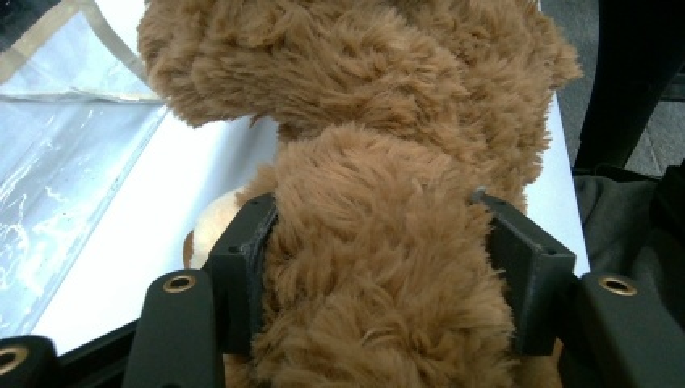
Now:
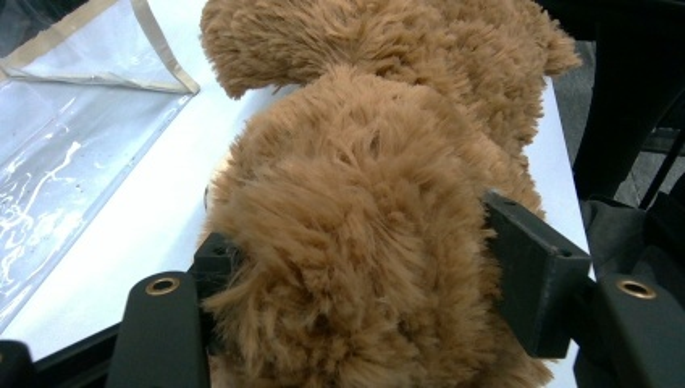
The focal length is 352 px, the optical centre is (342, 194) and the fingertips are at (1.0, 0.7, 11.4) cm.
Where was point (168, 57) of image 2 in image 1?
[139, 69]
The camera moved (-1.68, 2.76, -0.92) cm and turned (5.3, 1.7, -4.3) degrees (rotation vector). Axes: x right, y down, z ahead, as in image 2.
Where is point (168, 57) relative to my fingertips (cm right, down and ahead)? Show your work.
Same point in image 1: (139, 69)
Lens distortion: small
With the camera's turn undone = (139, 69) rotated by (-5.3, -1.7, 4.3) degrees = (140, 88)
Shift in y = 88 - 57 = 31 px
Pixels from centre = 88 - 194 = -106 px
Depth = (focal length * move down - pixels from centre * move ahead) / shift = (352 * 2.76 - (-106) * (-0.92)) / 31 = (971.52 - 97.52) / 31 = 874 / 31 = 28.2 cm
Right of the camera ≈ -14.1 cm
Down from the camera ≈ -11.1 cm
Offset = (right, down, depth) - fingertips = (-14.1, -11.1, 28.2) - (1.0, 0.7, 11.4) = (-15.1, -11.8, 16.8) cm
Would closing now pinch that exact spot? no
